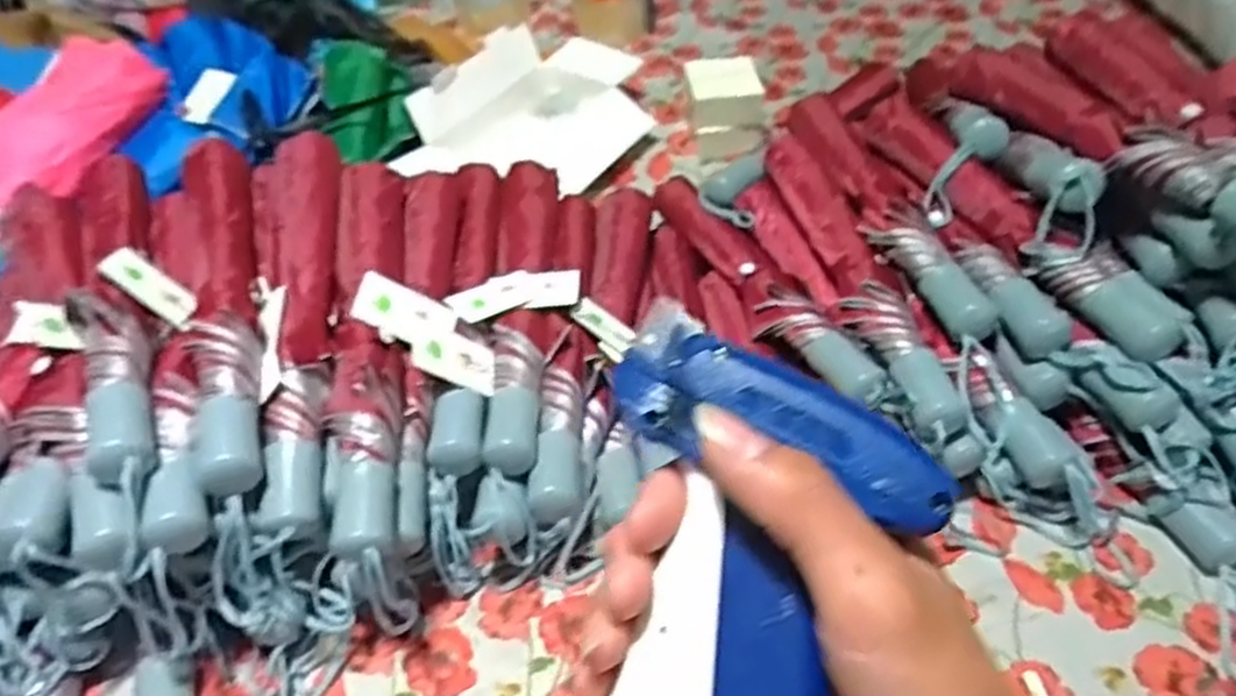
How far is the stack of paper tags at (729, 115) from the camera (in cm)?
97.6
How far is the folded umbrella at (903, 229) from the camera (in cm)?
76.0
